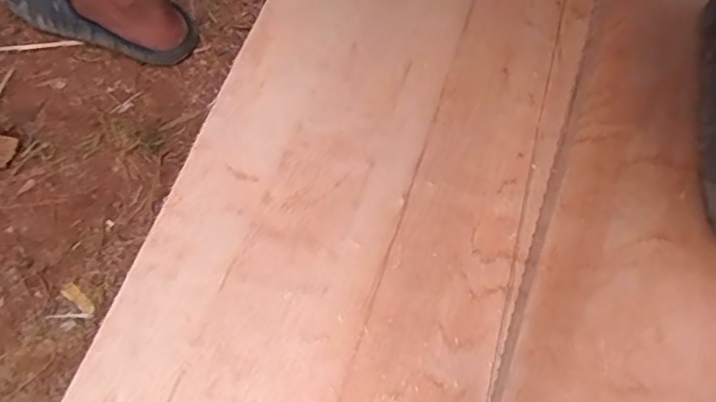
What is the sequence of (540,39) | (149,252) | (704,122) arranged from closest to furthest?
(149,252), (704,122), (540,39)

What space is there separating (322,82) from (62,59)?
46.4 centimetres

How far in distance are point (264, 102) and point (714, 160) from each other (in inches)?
12.75

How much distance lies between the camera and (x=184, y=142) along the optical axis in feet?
2.298

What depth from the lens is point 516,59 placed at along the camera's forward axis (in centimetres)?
49.3

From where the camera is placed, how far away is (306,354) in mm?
370

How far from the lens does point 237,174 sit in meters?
0.433

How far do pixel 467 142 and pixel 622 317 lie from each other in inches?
6.36

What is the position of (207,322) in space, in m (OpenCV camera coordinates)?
(-0.098, 0.079, 0.378)

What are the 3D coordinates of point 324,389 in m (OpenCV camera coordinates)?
(-0.021, 0.115, 0.358)

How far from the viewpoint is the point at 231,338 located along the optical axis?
0.373m

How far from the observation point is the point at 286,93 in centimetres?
47.0

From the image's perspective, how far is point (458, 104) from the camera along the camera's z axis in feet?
1.540

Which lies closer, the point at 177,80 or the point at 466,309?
the point at 466,309

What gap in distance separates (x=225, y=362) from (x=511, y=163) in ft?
0.806

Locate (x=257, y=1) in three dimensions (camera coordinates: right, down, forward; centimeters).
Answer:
(-13.6, -26.8, 79.9)

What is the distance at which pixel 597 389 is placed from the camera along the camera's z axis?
0.359 metres

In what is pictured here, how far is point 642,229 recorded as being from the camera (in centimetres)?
41.2

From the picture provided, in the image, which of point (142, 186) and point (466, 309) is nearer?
point (466, 309)

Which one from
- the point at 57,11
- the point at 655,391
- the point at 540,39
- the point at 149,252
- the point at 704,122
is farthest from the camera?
the point at 57,11

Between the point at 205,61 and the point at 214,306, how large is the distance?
461 millimetres

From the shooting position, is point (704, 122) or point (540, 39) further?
point (540, 39)

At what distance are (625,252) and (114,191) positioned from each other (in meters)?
0.528
